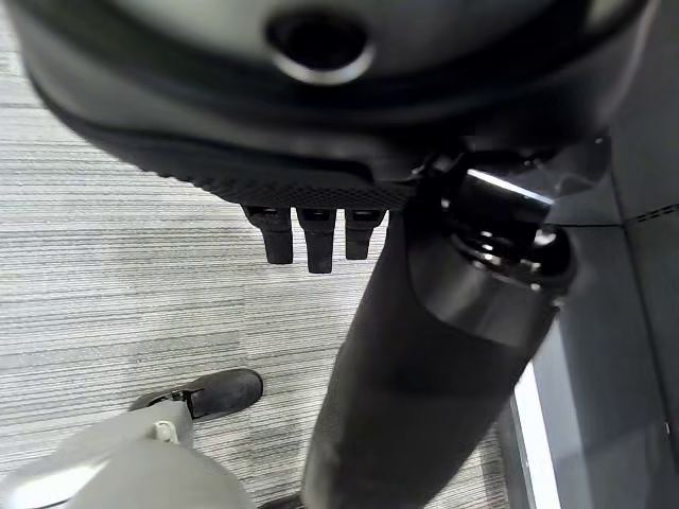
Q1. For this image, determine the depth of the point at <425, 306>. Give it in m. Roughly is fine. Just the number.
A1. 0.07

Q2. Please tell me the depth of the point at <258, 216> as seen from the camera. Give it in m. Roughly is fine. Just the number.
A2. 0.11

Q3. Check whether the point at <371, 136> lies at a greater depth than the point at <108, 343>. True or false?
A3. false

Q4. Which of the point at <444, 378> and the point at <125, 404> is at the greater distance from the camera?
A4. point at <125, 404>

Q5. is the camera less than 0.05 m away from the point at <448, 238>
True or false?
A5. false

Q6. Distance, the point at <425, 306> to the point at <444, 378> in m? Roughly is fine. Just the number.
A6. 0.02

